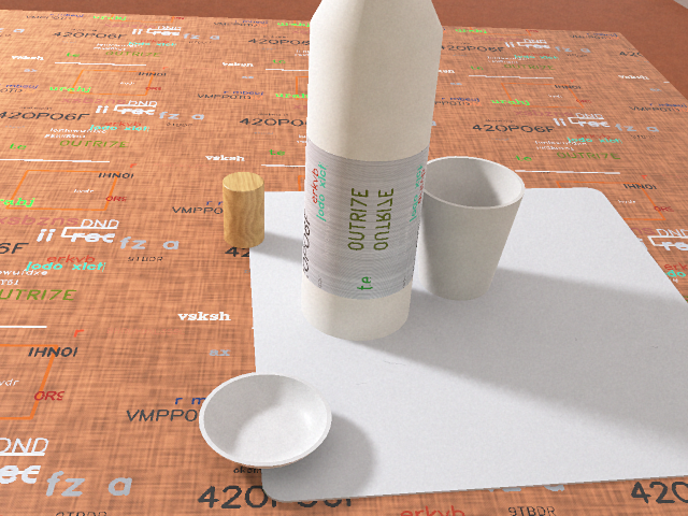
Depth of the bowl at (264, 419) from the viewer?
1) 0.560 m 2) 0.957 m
1) 0.560 m
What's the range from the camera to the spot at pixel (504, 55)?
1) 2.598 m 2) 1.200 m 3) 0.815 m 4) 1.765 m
2) 1.200 m
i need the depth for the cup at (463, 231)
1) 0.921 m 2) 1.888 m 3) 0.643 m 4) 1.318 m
3) 0.643 m
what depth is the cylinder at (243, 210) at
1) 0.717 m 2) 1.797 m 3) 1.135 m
1) 0.717 m
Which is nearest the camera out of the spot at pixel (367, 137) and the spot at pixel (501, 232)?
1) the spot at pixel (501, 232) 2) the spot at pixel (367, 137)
2) the spot at pixel (367, 137)
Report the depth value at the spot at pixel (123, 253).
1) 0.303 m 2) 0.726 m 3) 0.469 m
2) 0.726 m
